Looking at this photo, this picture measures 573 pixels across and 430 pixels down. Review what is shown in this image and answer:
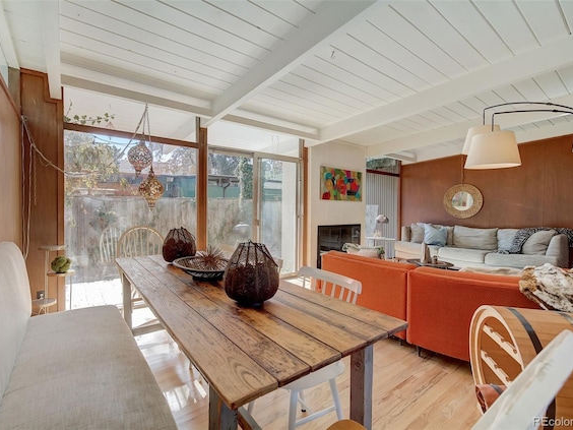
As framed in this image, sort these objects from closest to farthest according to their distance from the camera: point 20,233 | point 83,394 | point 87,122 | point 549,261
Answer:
point 83,394 → point 20,233 → point 87,122 → point 549,261

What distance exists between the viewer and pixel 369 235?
6.51 m

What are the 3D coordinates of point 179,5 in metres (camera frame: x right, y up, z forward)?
(-0.67, 1.31, 1.70)

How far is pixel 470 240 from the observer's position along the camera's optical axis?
18.3 feet

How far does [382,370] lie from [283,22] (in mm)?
2583

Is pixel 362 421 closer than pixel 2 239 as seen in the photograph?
Yes

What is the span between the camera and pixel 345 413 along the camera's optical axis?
5.47ft

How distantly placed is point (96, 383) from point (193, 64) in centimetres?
239

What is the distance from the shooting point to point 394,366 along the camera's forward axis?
2.16m

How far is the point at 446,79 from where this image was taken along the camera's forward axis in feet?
9.17

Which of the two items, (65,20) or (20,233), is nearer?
(65,20)

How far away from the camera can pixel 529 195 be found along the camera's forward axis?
5.26 metres

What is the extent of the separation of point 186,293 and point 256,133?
3.19m

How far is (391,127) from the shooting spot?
14.8 ft

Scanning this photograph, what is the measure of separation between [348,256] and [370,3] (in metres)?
2.00

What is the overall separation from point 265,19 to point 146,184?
1741 millimetres

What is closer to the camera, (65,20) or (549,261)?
(65,20)

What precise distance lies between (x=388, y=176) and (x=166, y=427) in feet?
22.7

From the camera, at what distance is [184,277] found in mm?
1636

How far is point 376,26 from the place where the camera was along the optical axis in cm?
197

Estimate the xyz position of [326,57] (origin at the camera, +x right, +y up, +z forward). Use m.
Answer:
(0.33, 1.33, 2.35)

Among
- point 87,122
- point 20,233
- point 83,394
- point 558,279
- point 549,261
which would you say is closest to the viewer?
point 83,394

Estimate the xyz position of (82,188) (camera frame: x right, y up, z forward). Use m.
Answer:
(-2.14, 0.28, 2.80)
